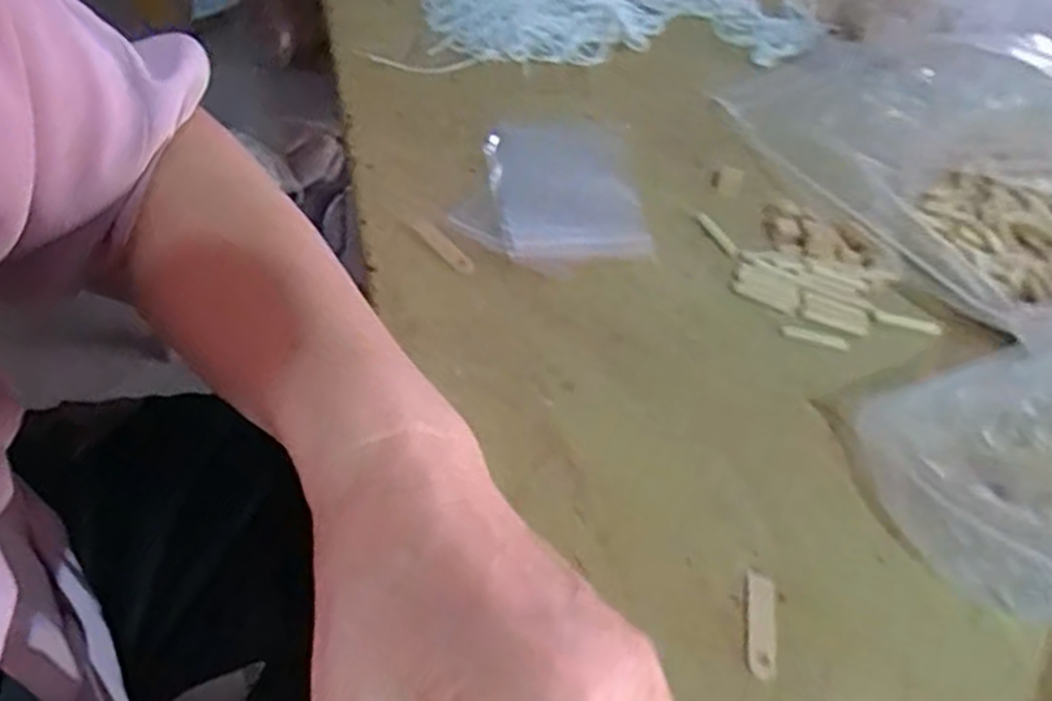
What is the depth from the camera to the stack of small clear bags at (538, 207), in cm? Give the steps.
Edge pixels: (447, 217), (645, 217)
True size across the line of sight ≈ 10.5 cm
Size in the image = 645 - 447 = 198 px
Focal length ≈ 870 px
Distance from the camera = focal length * true size / size in the image = 870 * 10.5 / 198 = 46.1 cm
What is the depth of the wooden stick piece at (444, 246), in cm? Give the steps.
Edge pixels: (415, 219), (471, 273)
True size across the line of sight ≈ 3.8 cm
Size in the image = sqrt((471 - 415)^2 + (273 - 219)^2) = 78 px
Distance from the camera = focal length * true size / size in the image = 870 * 3.8 / 78 = 42.4 cm
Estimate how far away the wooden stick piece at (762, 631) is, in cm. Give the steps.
Edge pixels: (760, 573), (761, 680)
True size across the line of sight ≈ 3.9 cm
Size in the image = sqrt((761 - 760)^2 + (680 - 573)^2) = 107 px
Distance from the camera = focal length * true size / size in the image = 870 * 3.9 / 107 = 31.7 cm
